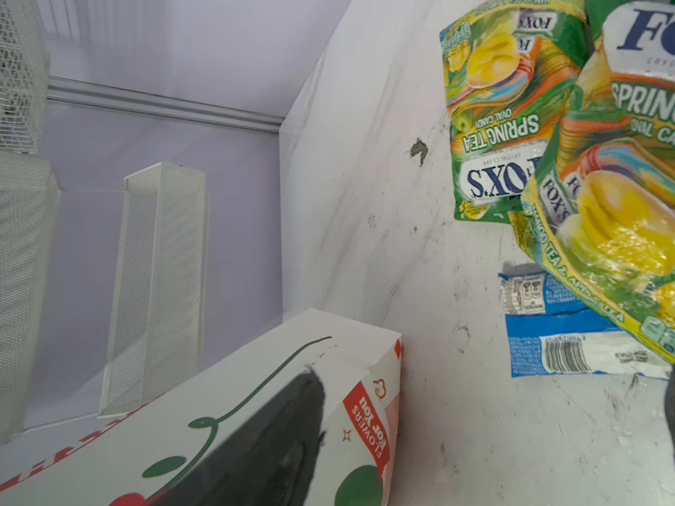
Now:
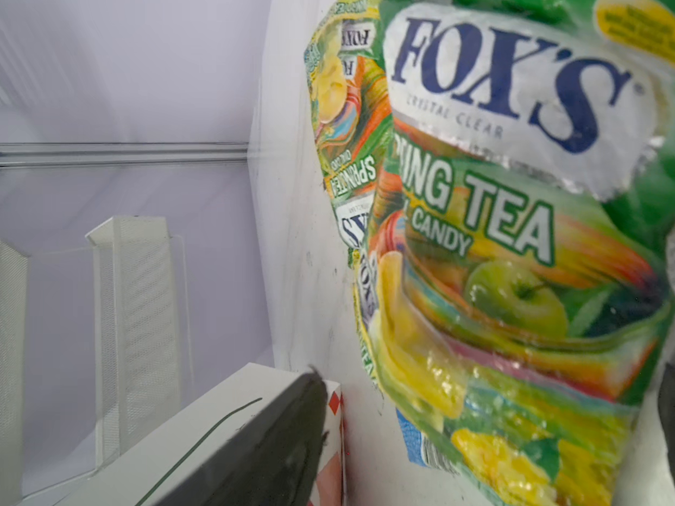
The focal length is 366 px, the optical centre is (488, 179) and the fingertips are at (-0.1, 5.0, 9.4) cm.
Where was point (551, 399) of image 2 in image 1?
out of view
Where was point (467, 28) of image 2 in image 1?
out of view
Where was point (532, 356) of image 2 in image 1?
out of view
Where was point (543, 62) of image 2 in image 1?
out of view
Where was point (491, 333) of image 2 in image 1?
out of view
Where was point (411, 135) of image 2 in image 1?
[653, 83]
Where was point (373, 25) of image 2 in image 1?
[556, 14]
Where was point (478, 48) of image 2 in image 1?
out of view
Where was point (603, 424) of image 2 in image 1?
out of view
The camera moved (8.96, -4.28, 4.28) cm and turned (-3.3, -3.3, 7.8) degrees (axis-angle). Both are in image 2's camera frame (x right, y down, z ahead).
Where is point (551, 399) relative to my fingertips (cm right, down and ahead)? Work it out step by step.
Match in image 1: out of view, so can't triangulate
Depth by eye ~ 8.3 cm
Right of the camera ~ 1.4 cm
Down from the camera ~ 4.7 cm
From the fingertips = (right, down, depth) - fingertips = (1.4, 4.7, 8.3) - (-0.1, 5.0, 9.4) = (1.5, -0.3, -1.1) cm
Between the fingers? yes
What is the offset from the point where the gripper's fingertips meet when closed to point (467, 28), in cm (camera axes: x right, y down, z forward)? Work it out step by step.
Match in image 1: out of view, so can't triangulate
Depth by eye ~ 9.4 cm
Right of the camera ~ -0.5 cm
Down from the camera ~ -3.6 cm
From the fingertips = (right, down, depth) - fingertips = (-0.5, -3.6, 9.4) - (-0.1, 5.0, 9.4) = (-0.4, -8.6, 0.0) cm
Between the fingers? no
